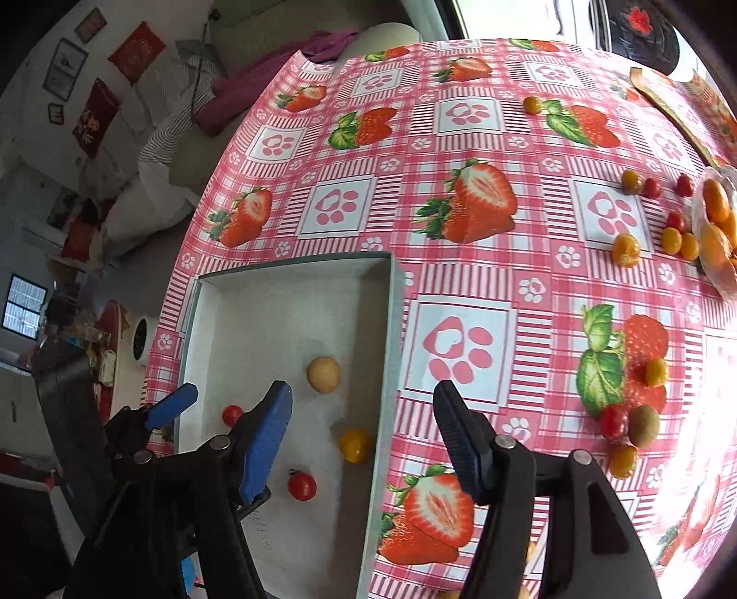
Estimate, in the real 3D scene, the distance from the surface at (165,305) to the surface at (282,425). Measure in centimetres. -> 23.6 cm.
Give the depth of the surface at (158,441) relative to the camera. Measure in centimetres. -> 24.1 cm.
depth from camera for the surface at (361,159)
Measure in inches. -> 10.4 in.
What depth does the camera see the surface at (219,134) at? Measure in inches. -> 28.3 in.
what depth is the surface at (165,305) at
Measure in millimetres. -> 250 mm.
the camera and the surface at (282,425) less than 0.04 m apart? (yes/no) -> No.
